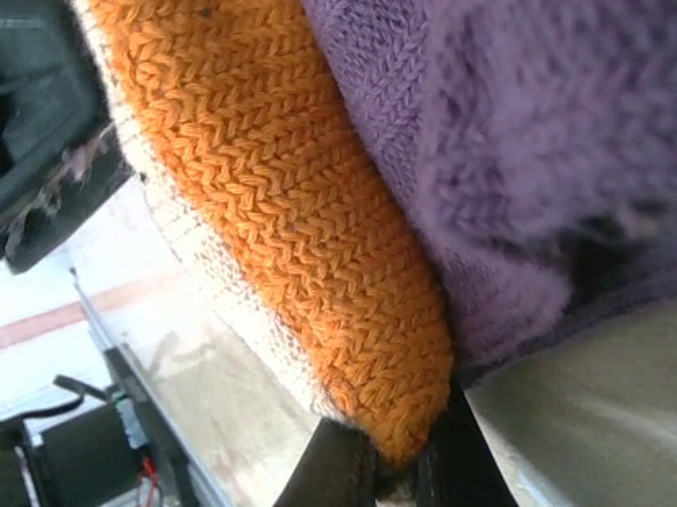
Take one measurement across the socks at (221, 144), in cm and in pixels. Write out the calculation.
Real size: about 2.7 cm
Opposite edges: (143, 180), (338, 91)
Size in the image = sqrt((338 - 143)^2 + (180 - 91)^2) = 214 px
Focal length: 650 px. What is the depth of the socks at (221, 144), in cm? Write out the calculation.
Depth = focal length * real size / size in the image = 650 * 2.7 / 214 = 8.2 cm
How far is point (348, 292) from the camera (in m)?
0.078
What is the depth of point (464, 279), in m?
0.079
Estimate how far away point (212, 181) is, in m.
0.075
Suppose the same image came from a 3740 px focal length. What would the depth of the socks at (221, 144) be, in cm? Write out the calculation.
Depth = focal length * real size / size in the image = 3740 * 2.7 / 214 = 47.2 cm
